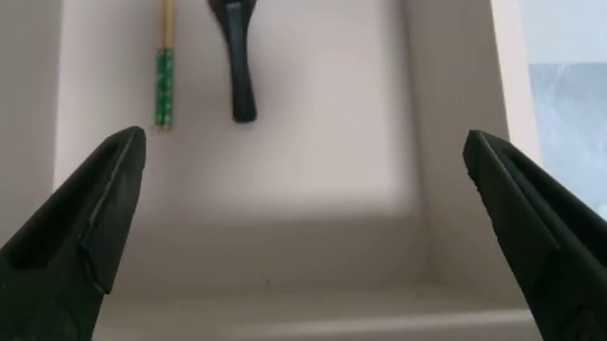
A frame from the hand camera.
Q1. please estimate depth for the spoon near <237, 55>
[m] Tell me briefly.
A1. Approximately 0.385 meters.

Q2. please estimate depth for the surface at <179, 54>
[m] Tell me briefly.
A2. Approximately 0.390 meters.

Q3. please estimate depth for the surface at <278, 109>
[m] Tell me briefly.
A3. Approximately 0.395 meters.

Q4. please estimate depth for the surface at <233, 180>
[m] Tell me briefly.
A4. Approximately 0.378 meters.

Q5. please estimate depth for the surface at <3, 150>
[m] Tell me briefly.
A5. Approximately 0.283 meters.

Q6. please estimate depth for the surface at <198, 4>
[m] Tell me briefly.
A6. Approximately 0.401 meters.

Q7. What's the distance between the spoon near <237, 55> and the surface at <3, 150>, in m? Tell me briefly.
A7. Roughly 0.203 meters in a straight line.

